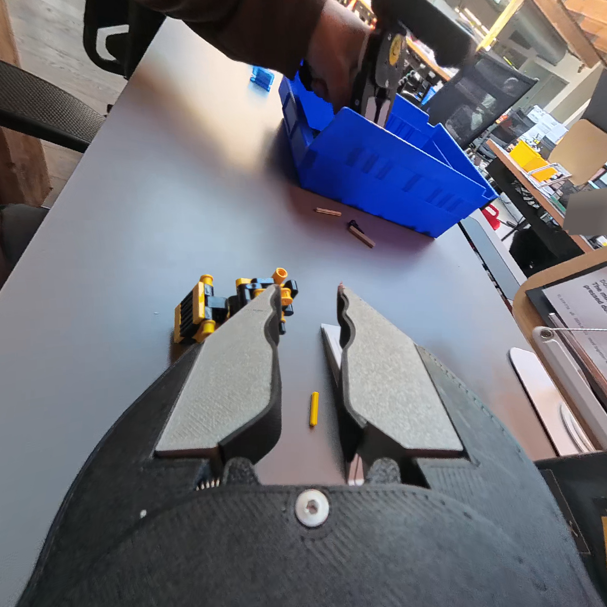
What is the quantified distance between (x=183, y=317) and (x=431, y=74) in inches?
147.58

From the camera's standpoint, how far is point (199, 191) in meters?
0.272

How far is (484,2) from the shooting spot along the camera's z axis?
16.822 ft

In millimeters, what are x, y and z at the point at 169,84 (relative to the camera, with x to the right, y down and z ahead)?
(-161, -262, 355)

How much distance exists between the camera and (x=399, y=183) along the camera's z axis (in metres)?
0.369

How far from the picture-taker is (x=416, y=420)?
6.8 centimetres

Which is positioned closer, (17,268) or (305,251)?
(17,268)

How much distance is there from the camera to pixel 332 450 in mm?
184

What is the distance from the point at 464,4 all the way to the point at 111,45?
273.69 inches

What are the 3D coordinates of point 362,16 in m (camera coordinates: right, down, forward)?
(0.902, -4.350, 4.448)

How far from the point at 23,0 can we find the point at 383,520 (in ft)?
8.796

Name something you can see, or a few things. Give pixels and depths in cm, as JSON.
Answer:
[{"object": "small yellow axle", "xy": [313, 408], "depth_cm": 19.2}, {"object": "grey table", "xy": [157, 205], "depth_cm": 23.8}, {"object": "blue bin", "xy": [385, 168], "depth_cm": 34.7}, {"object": "stand", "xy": [577, 386], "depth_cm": 25.0}]

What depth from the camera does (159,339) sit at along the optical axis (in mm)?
176

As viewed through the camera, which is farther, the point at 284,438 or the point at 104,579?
the point at 284,438

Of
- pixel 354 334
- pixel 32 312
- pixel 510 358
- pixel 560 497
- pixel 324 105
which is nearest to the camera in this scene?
pixel 354 334

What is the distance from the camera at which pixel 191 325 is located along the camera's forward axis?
0.517 ft

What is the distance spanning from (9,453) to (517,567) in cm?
17.8

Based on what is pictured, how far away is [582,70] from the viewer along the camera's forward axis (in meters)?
4.958
